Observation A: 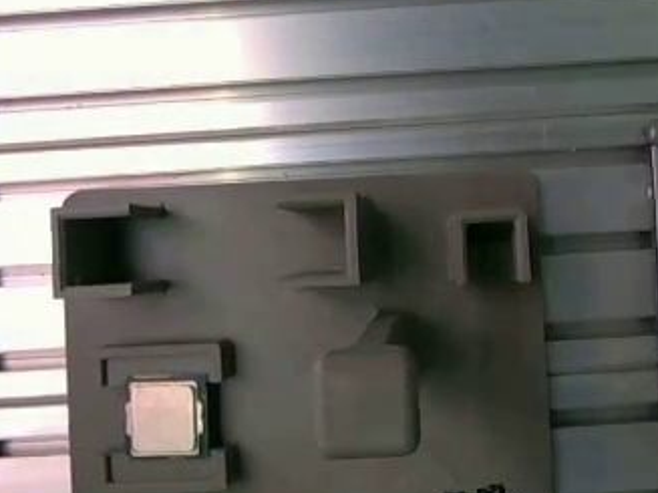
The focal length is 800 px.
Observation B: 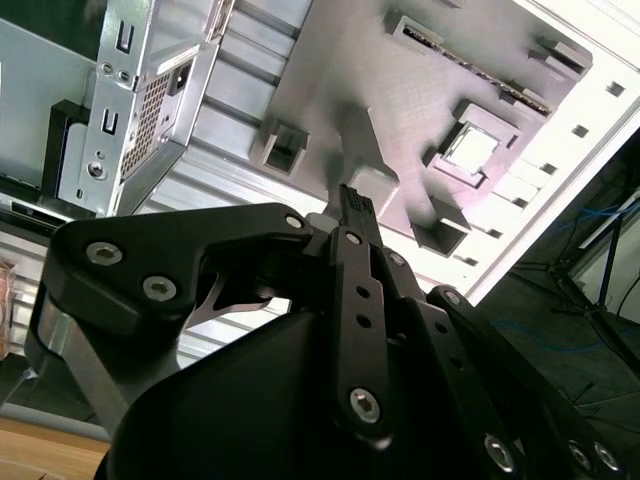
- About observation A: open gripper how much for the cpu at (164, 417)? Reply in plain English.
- About 35 mm across.
